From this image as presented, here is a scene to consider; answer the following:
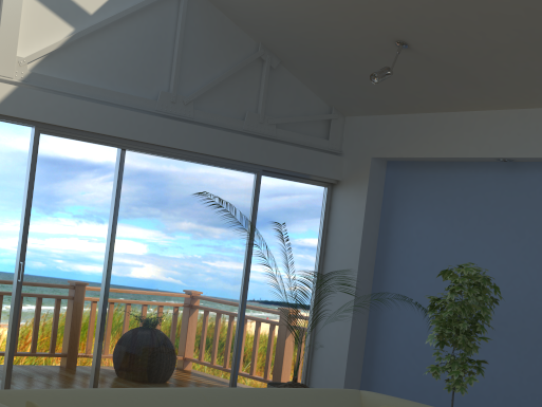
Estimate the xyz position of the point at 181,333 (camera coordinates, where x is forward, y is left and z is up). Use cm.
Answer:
(710, 69, -99)

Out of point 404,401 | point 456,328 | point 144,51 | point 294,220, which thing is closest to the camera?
point 404,401

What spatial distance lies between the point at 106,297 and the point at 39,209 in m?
0.84

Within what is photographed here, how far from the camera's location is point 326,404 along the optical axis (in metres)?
4.72

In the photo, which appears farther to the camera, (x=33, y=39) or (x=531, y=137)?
(x=531, y=137)

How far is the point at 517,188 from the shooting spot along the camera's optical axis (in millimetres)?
7094

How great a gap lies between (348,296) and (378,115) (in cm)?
152

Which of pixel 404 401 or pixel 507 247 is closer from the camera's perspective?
pixel 404 401

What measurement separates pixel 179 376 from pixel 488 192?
273 centimetres

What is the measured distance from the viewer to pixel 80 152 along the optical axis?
644cm

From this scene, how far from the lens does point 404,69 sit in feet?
23.1

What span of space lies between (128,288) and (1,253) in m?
6.33

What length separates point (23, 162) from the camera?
41.4ft

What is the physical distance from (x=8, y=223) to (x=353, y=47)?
23.2 feet

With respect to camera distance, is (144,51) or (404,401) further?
(144,51)

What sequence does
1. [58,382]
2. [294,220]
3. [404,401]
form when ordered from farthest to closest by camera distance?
[294,220] → [58,382] → [404,401]

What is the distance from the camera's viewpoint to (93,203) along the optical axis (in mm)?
6527

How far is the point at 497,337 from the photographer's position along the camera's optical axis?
705cm

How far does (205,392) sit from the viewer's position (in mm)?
4273

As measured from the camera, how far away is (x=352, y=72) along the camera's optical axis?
7.38m

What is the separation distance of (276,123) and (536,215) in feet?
6.93

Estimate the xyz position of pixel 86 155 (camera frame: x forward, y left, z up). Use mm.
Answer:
(6470, 1288, 333)

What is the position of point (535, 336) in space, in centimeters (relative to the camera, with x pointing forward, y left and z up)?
(683, -187, -95)
